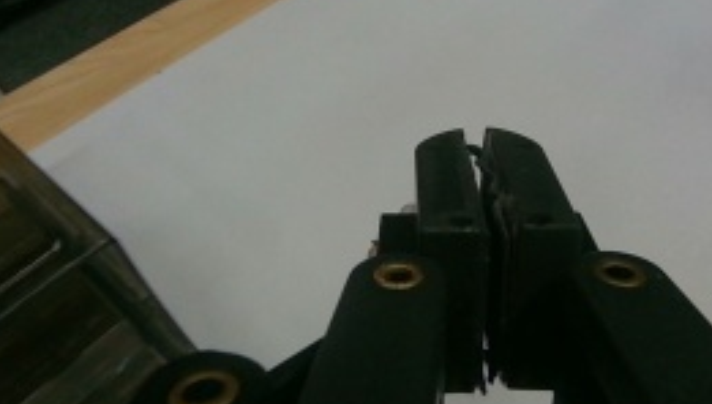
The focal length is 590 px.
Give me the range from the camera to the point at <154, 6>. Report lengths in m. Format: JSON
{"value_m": 1.608}
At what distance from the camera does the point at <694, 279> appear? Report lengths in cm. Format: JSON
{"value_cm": 24.8}
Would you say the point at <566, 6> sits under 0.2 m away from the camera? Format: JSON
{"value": false}
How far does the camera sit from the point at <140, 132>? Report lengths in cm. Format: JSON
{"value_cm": 36.0}
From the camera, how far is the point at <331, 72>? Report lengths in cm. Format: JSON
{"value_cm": 36.9}
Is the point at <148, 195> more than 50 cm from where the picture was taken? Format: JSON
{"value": false}
